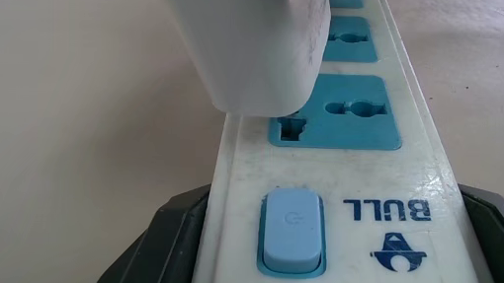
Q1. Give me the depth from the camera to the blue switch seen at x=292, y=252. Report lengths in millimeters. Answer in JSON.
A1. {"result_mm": 68}

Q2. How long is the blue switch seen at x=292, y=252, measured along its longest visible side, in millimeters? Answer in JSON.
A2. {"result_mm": 18}

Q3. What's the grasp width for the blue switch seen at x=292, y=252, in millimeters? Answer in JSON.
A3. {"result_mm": 12}

